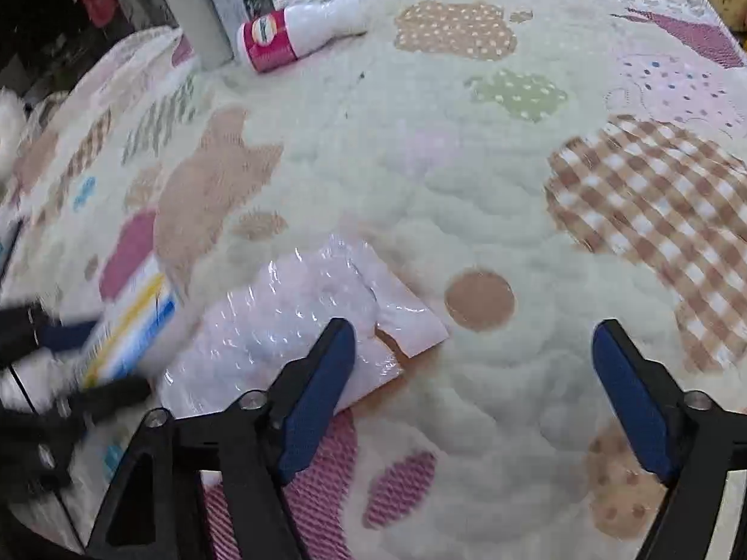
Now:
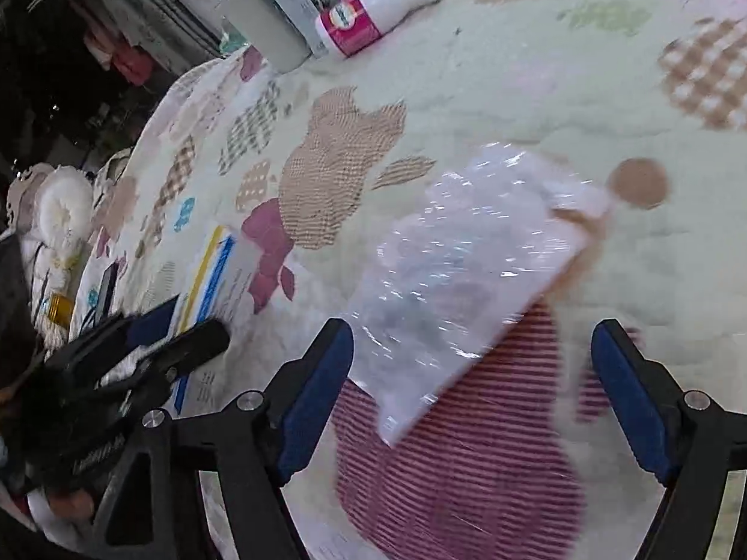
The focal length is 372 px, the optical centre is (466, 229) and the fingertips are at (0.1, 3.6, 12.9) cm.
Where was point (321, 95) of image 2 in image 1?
[220, 110]
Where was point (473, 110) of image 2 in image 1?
[339, 174]
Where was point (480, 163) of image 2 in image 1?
[322, 249]
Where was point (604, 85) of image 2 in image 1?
[479, 175]
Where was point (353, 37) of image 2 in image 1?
[268, 54]
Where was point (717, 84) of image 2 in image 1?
[609, 197]
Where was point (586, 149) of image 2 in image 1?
[434, 248]
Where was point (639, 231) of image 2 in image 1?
[461, 355]
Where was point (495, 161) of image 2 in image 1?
[336, 252]
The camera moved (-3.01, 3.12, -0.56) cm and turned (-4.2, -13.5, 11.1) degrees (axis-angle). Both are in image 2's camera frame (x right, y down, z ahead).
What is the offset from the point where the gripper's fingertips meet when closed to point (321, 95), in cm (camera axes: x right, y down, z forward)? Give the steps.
In image 1: (220, 110)
Lens distortion: too large to triangulate
Depth ≈ 26.7 cm
Right of the camera ≈ -11.5 cm
Down from the camera ≈ -10.7 cm
From the fingertips = (right, down, depth) - fingertips = (-11.5, -10.7, 26.7) - (0.1, 3.6, 12.9) = (-11.6, -14.3, 13.8) cm
If I closed now, would that point be between the fingertips? no
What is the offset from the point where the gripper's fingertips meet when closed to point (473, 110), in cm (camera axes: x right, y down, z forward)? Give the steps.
In image 1: (339, 174)
Lens distortion: small
With the camera's turn undone = (339, 174) rotated by (4.2, 13.5, -11.1) degrees = (420, 166)
Parallax in y = 166 - 110 = 56 px
Pixels from centre = 166 - 229 = -63 px
Depth = (focal length · move down - pixels from centre · move ahead) / parallax = (372 · 3.12 - (-63) · (-0.56)) / 56 = (1160.64 - 35.28) / 56 = 1125.36 / 56 = 20.1 cm
Right of the camera ≈ 0.4 cm
Down from the camera ≈ -6.6 cm
From the fingertips = (right, down, depth) - fingertips = (0.4, -6.6, 20.1) - (0.1, 3.6, 12.9) = (0.3, -10.2, 7.2) cm
If I closed now, would that point be between the fingertips? no
